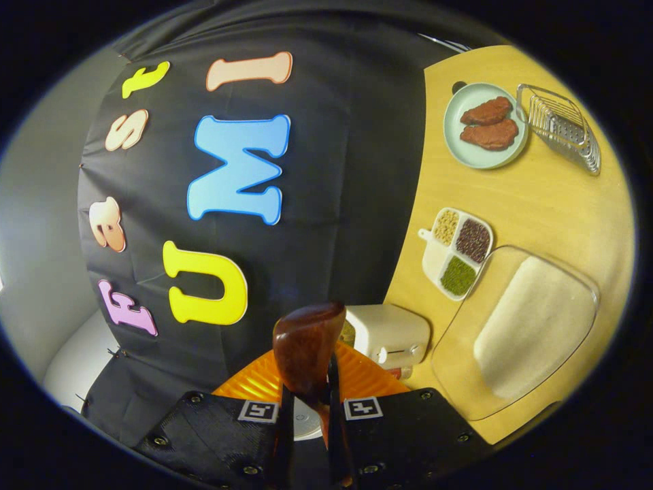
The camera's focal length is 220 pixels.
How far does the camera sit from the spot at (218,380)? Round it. approx. 0.72 m
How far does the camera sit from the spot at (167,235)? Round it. approx. 0.55 m
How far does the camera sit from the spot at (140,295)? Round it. approx. 0.60 m
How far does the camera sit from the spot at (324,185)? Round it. approx. 0.56 m
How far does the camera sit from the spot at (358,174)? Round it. approx. 0.55 m
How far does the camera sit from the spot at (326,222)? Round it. approx. 0.59 m
